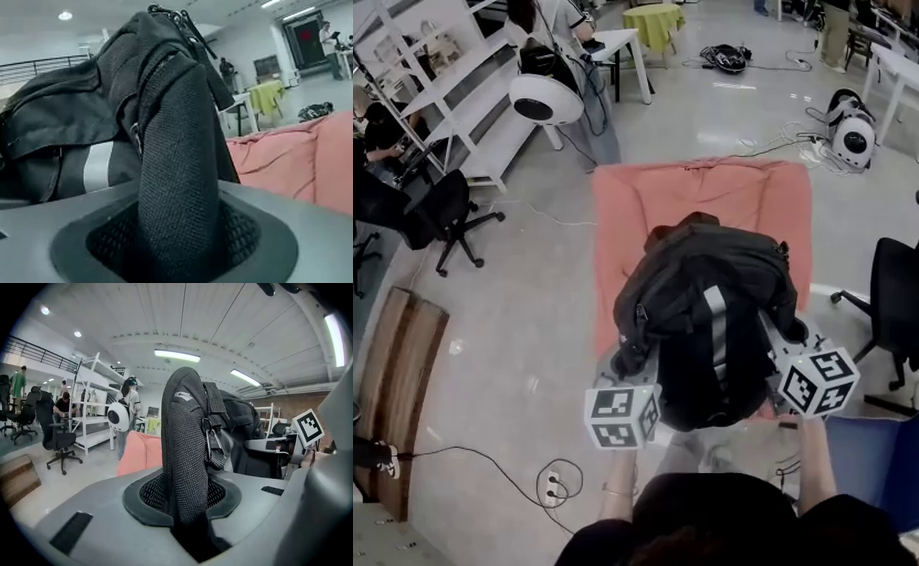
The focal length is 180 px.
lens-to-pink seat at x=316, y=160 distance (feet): 1.4
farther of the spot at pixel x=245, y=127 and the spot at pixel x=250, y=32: spot at pixel x=250, y=32
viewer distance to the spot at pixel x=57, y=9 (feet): 6.4
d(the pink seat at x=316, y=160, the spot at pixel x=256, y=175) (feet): 0.5
